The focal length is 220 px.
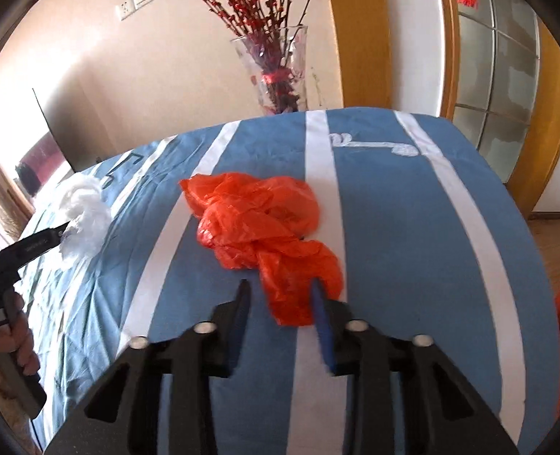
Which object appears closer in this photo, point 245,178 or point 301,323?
point 301,323

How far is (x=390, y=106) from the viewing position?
59.1 cm

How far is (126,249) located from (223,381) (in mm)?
162

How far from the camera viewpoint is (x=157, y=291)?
147mm

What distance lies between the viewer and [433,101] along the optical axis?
53.7 cm

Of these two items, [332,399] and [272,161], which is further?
[272,161]

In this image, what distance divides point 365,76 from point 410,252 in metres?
0.633

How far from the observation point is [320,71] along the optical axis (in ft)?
1.806

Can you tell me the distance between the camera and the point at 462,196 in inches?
5.93

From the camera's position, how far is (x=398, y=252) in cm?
13.3

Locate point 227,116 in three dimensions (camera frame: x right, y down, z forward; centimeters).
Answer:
(-18.6, -39.2, 70.4)

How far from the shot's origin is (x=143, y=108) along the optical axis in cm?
66.9

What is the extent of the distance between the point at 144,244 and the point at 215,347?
0.519 ft

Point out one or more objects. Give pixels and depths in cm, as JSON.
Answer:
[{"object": "crumpled orange plastic bag", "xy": [260, 229], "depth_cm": 13.2}]

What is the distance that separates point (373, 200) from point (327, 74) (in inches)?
23.43

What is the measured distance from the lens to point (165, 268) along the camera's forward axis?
0.527ft

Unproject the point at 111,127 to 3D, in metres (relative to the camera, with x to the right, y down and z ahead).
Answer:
(-0.771, -0.459, 0.728)

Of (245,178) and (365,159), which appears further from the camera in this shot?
(365,159)
